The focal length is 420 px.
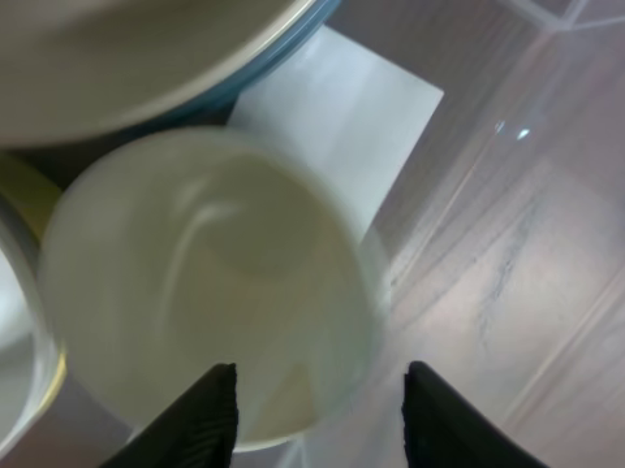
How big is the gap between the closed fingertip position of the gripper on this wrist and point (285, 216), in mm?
91

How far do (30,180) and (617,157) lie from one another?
0.778ft

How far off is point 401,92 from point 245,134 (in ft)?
0.213

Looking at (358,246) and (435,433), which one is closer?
(435,433)

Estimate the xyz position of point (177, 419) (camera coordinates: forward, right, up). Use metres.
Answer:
(0.067, -0.021, -0.029)

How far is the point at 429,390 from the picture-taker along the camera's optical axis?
0.077 meters

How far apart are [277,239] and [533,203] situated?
0.361 feet

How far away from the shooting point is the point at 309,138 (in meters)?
0.174

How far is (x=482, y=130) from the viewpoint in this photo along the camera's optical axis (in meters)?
0.173

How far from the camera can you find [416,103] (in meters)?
0.171

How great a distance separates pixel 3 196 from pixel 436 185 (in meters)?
0.160

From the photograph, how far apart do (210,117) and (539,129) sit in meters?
0.135

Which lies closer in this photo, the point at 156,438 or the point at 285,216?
the point at 156,438

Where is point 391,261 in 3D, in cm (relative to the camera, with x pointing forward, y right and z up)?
(18.8, 3.5, -1.2)

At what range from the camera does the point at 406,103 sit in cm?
17.1

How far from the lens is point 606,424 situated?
0.679ft

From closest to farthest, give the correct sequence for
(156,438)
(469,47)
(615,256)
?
(156,438)
(469,47)
(615,256)

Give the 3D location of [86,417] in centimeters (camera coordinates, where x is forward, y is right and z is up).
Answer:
(21.0, -11.3, -9.3)

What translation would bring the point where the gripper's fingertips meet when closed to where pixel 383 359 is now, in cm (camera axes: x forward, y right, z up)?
(10.5, 3.5, -2.6)

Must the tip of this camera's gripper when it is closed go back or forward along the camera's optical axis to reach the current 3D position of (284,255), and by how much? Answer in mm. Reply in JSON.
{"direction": "forward", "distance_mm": 85}

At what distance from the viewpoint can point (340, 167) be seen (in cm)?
17.7

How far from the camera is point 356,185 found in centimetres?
17.9

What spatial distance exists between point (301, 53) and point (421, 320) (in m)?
0.127

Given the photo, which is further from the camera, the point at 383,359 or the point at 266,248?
the point at 383,359

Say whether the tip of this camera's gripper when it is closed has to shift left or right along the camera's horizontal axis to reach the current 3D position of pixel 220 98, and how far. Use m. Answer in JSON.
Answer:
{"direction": "left", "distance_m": 0.035}

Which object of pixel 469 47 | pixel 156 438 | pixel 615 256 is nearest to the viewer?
pixel 156 438

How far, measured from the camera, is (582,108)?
17.1 centimetres
